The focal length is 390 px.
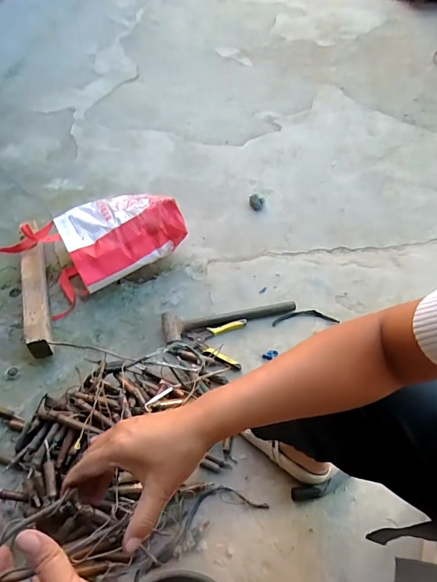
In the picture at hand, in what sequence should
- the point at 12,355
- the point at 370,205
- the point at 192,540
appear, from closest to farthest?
the point at 192,540, the point at 12,355, the point at 370,205

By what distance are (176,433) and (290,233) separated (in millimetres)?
1036

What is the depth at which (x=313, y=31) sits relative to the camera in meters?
1.982

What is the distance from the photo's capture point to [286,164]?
1.506 m

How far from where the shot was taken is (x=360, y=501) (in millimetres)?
766

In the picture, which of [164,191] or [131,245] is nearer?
[131,245]

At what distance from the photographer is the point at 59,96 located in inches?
63.90

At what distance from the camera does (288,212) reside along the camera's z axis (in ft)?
4.395

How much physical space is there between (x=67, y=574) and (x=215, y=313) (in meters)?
0.840

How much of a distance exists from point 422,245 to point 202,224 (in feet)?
2.342

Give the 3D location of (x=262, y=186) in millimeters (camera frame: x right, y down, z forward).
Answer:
(155, -352, 1442)

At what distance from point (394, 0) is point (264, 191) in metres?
1.494

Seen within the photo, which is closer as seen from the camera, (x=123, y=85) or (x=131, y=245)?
(x=131, y=245)

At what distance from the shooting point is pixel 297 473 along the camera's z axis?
2.612 feet

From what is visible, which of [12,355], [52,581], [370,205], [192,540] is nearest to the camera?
[52,581]

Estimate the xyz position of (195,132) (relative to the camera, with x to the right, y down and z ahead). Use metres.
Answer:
(-0.089, -0.583, 1.581)

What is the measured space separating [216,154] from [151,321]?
79.1cm

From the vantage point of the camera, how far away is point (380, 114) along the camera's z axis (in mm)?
1738

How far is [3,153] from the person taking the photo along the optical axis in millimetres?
1434

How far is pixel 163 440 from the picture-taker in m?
0.345

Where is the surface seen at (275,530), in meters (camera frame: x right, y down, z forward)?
(0.117, 0.497, 0.754)

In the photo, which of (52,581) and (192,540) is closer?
(52,581)

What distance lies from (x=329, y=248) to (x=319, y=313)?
291 mm
